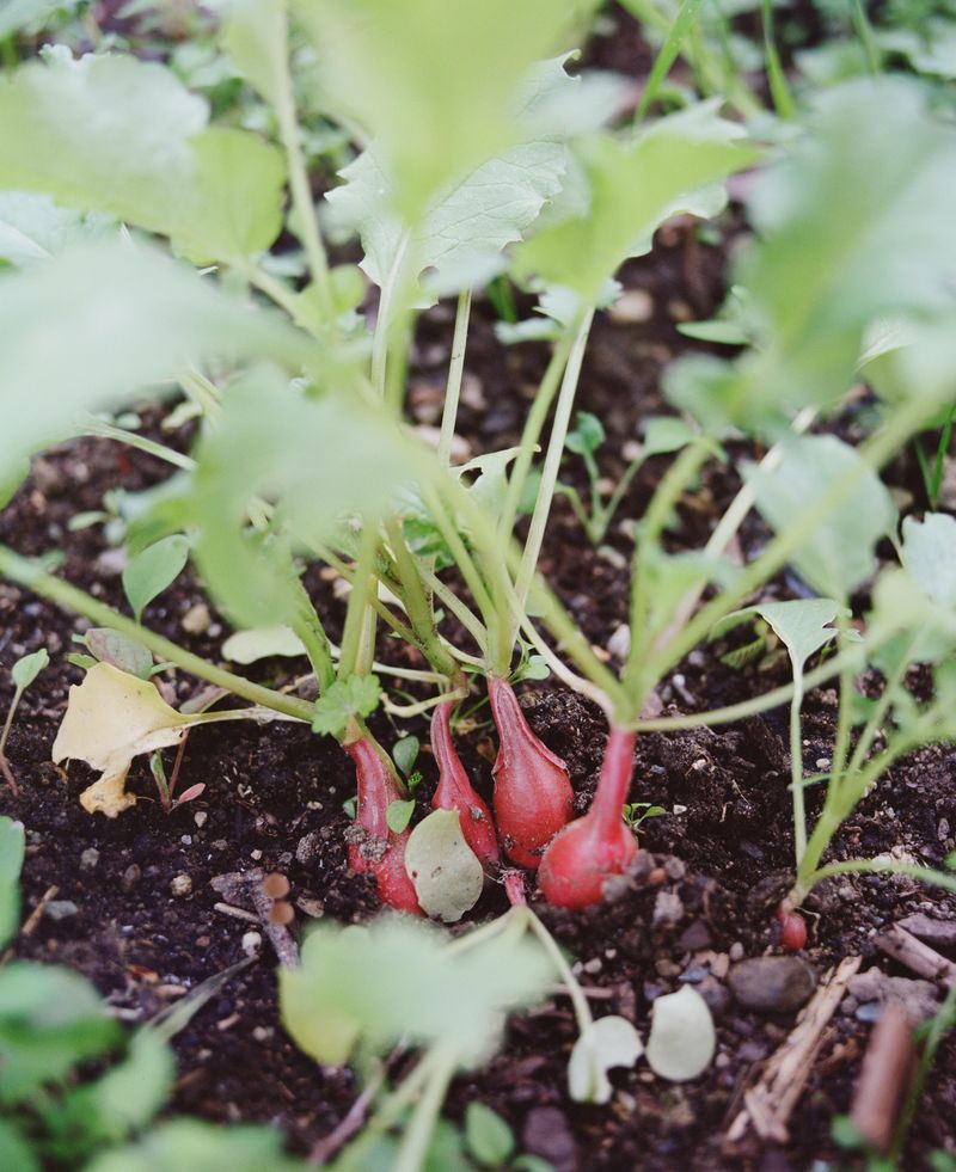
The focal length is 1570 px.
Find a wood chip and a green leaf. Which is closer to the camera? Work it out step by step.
Wood chip: at (790, 1063), depth: about 36.2 cm
Green leaf: at (424, 968), depth: about 29.7 cm
Compare the depths: 29.7 < 36.2
Answer: green leaf
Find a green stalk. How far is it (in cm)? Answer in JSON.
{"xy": [552, 462], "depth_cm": 41.7}
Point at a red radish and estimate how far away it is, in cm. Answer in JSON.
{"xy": [526, 783], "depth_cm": 40.1}
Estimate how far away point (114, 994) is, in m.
0.368
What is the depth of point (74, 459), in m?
0.551
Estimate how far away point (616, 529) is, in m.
0.540
